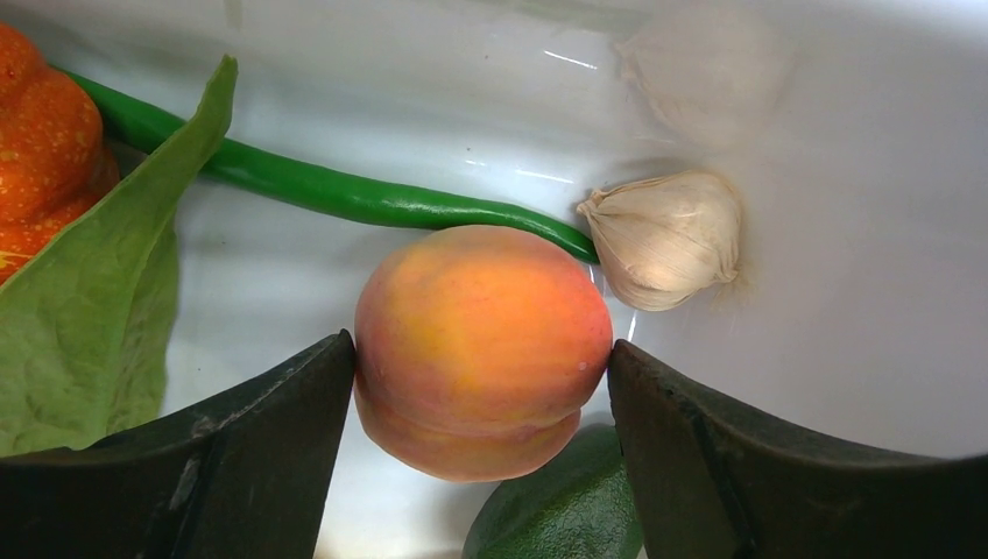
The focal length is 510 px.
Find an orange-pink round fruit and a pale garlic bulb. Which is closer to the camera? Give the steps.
Orange-pink round fruit: pixel (478, 339), depth ≈ 11.6 cm
Pale garlic bulb: pixel (663, 238), depth ≈ 15.6 cm
Comparison: 11.6 < 15.6
Closer: orange-pink round fruit
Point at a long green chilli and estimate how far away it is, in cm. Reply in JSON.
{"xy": [339, 192], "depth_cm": 16.2}
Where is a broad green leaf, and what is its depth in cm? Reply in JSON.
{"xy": [94, 291], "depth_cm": 13.4}
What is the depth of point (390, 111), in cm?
16.5
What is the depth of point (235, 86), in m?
0.153
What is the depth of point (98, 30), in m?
0.140
